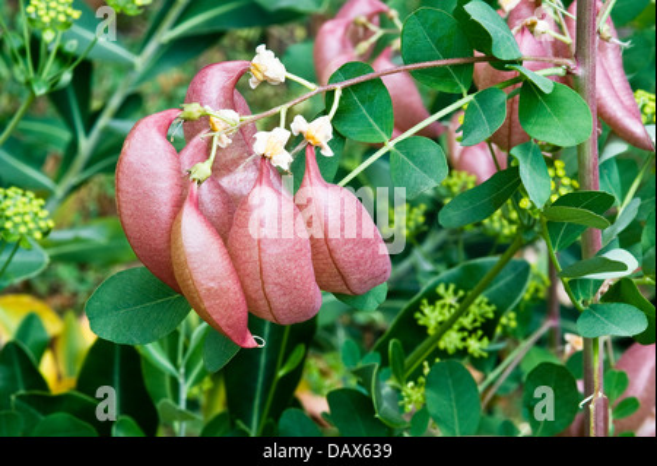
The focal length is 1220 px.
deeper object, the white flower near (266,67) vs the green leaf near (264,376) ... The green leaf
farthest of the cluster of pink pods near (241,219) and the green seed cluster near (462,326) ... The green seed cluster
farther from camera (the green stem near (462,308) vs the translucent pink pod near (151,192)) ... The green stem
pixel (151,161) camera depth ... 0.358 meters
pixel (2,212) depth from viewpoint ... 0.473 meters
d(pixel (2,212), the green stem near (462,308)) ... 0.181 meters
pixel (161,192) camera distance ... 0.358 meters
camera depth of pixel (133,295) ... 0.396 meters
